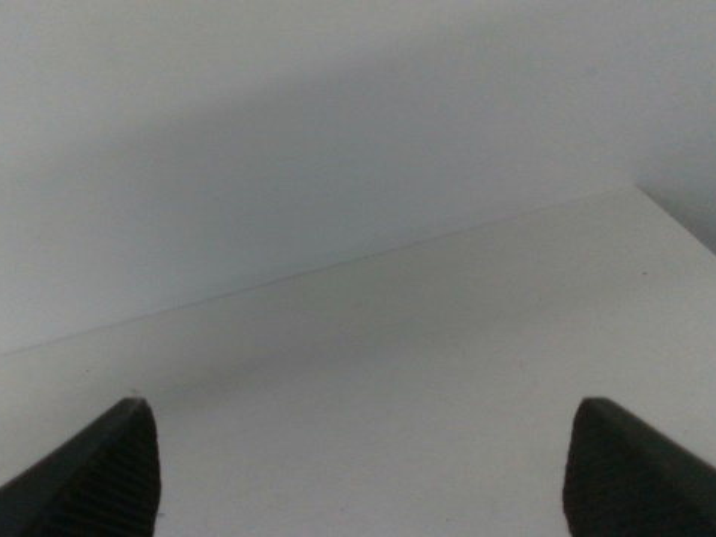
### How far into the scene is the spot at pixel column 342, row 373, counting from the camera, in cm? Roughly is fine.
~49 cm

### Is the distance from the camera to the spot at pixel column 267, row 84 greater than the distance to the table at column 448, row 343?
yes

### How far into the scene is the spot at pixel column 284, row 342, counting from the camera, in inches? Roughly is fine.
~22 in

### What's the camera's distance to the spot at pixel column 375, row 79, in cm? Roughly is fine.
~57 cm

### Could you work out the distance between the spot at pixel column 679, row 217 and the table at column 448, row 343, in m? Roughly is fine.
~0.30 m

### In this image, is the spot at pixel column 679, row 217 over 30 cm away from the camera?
yes

